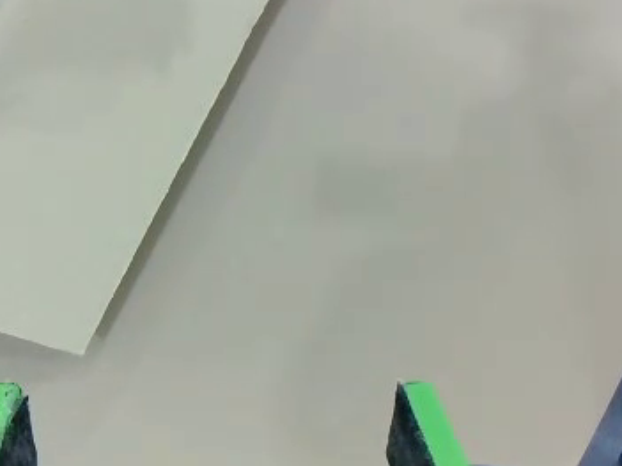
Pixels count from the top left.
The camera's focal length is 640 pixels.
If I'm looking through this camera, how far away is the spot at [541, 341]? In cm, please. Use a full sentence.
From the lens, the spot at [541, 341] is about 40.2 cm away.
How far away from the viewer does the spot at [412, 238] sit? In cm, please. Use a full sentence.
The distance from the camera to the spot at [412, 238] is 38.7 cm.
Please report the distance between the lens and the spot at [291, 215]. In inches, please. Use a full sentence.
The camera is separated from the spot at [291, 215] by 14.8 in.
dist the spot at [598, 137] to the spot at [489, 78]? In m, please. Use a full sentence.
Measured point to point, the spot at [598, 137] and the spot at [489, 78] are 0.088 m apart.
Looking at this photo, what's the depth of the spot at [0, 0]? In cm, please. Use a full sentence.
The spot at [0, 0] is at a depth of 25.6 cm.
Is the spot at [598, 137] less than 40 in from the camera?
yes
